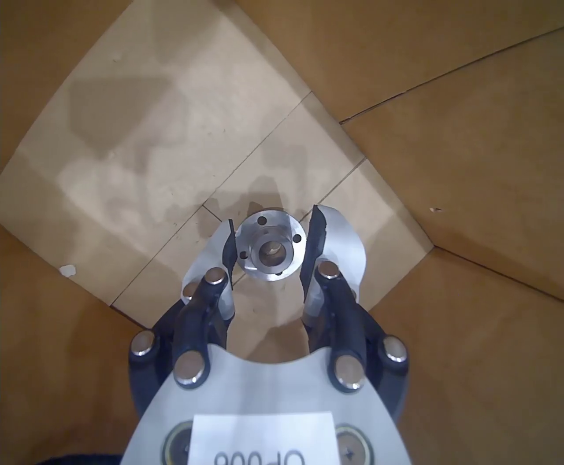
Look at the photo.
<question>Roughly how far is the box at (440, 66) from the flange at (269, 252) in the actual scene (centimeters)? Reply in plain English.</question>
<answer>They're about 12.8 cm apart.</answer>
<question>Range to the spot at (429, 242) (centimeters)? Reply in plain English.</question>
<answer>Close to 18.2 cm.</answer>
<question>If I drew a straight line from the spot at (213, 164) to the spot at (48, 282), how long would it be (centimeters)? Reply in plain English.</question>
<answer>Estimated: 13.9 cm.</answer>
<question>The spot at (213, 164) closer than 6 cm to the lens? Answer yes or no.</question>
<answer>no</answer>
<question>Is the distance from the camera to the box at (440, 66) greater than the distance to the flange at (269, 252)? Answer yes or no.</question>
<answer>no</answer>
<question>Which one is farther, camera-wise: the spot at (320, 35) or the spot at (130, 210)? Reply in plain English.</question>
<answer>Probably the spot at (130, 210).</answer>
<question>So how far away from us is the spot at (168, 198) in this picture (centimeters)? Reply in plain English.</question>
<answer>About 14.7 cm.</answer>
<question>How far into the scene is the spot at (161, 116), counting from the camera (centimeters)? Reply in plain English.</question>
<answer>13.2 cm, roughly.</answer>
